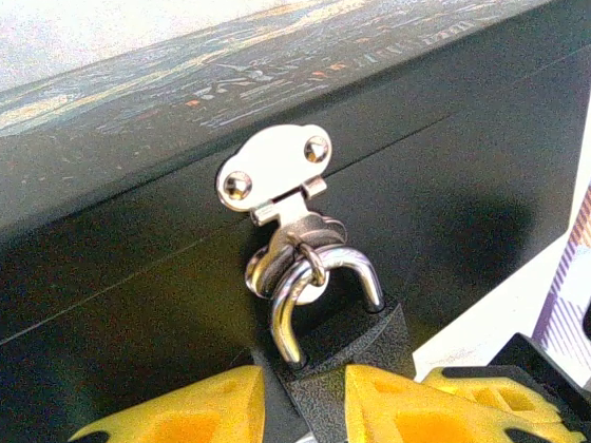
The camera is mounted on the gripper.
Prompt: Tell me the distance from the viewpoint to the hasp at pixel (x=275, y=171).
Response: ~0.070 m

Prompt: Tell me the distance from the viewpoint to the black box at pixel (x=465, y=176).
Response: ~0.105 m

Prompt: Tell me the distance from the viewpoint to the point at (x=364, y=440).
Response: ~0.067 m

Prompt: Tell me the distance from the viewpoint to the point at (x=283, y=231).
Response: ~0.076 m

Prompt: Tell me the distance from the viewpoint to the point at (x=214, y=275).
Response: ~0.074 m

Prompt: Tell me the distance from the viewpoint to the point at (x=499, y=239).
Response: ~0.126 m

